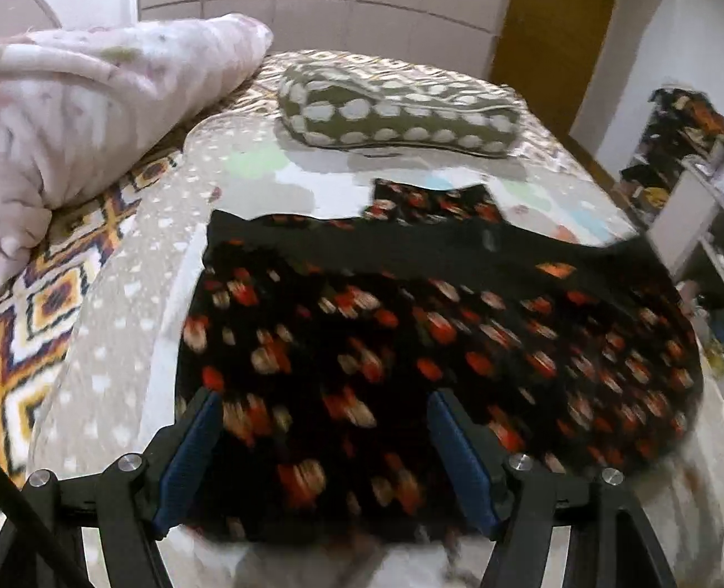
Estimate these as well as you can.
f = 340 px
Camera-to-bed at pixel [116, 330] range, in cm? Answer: 23.2
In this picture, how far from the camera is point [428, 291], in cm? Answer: 25.9
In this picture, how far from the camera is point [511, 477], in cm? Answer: 7.0
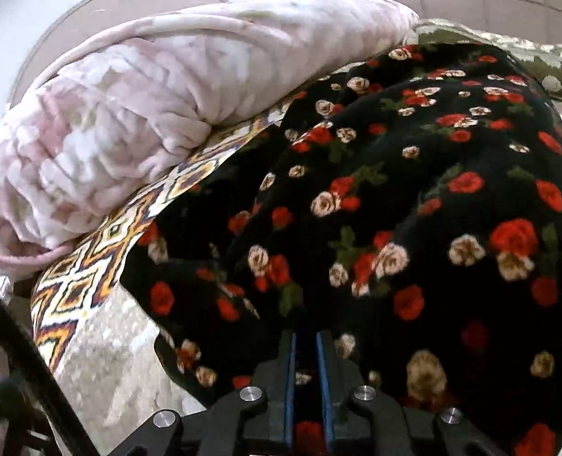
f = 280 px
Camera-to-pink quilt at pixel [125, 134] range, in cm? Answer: 37.5
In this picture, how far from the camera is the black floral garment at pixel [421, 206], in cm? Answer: 9.1
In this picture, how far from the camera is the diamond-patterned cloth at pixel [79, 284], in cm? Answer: 32.3
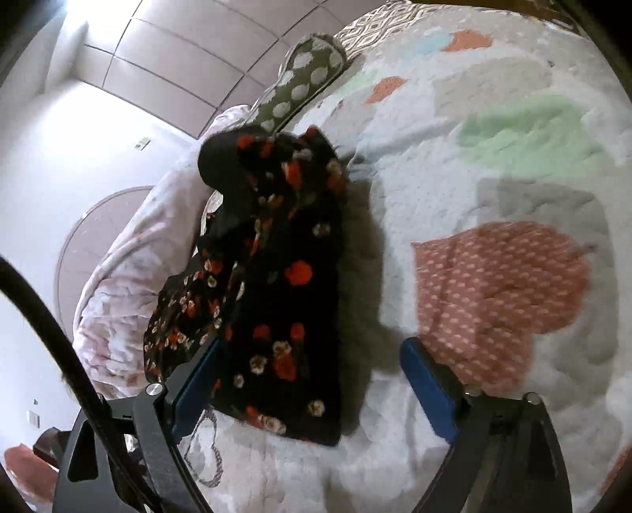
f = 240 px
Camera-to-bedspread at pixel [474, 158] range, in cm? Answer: 11.3
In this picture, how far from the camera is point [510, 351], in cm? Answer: 7.2
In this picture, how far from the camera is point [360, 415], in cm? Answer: 11.2
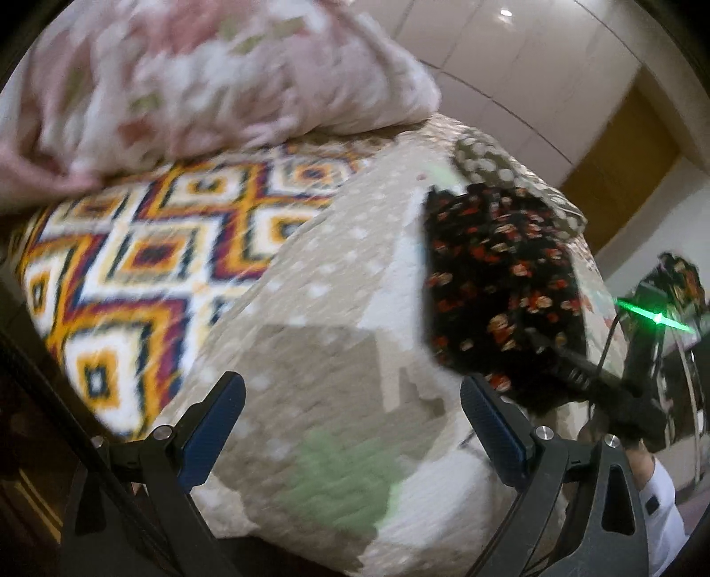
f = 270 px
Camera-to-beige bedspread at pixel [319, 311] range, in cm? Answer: 22.3
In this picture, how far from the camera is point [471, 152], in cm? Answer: 51.8
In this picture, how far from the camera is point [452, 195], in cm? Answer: 34.6
